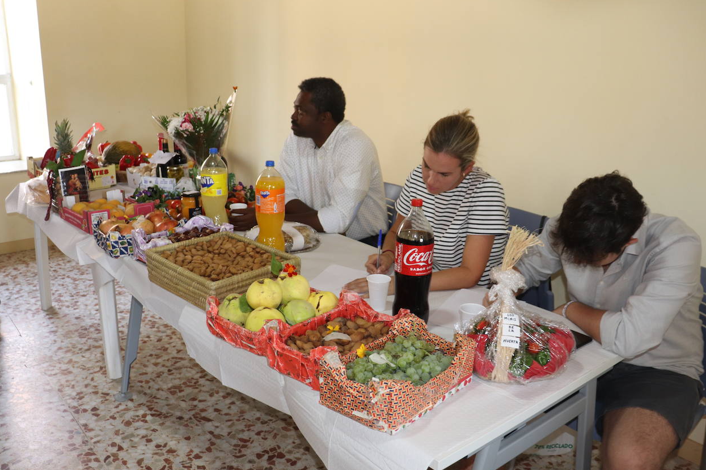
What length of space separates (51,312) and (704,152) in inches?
129

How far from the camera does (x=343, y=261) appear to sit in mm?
2056

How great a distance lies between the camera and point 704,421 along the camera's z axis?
2244mm

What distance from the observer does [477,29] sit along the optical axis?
272cm

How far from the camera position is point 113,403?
2.42 metres

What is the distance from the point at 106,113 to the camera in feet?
14.2

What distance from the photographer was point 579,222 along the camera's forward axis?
1.56 metres

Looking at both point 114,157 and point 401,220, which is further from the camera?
point 114,157

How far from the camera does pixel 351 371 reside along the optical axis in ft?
3.84

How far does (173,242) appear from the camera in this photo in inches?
76.8

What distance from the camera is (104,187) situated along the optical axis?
107 inches

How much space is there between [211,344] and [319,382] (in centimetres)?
47

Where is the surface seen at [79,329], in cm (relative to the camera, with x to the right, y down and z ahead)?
(-147, 51, 303)

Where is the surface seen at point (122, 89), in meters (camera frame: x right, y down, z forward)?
(-1.77, -1.12, 4.36)

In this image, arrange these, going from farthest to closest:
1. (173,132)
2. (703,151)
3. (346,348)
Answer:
(173,132) → (703,151) → (346,348)

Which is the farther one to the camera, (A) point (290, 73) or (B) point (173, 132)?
(A) point (290, 73)

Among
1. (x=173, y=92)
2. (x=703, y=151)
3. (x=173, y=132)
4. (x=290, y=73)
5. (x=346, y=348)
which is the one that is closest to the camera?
(x=346, y=348)

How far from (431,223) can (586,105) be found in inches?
34.0

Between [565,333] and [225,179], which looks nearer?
[565,333]

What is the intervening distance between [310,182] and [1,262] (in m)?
2.57

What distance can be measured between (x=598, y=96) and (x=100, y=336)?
8.64 feet

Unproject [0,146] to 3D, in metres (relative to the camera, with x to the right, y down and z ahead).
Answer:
(-2.69, -0.68, 4.31)

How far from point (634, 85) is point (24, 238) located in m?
4.09
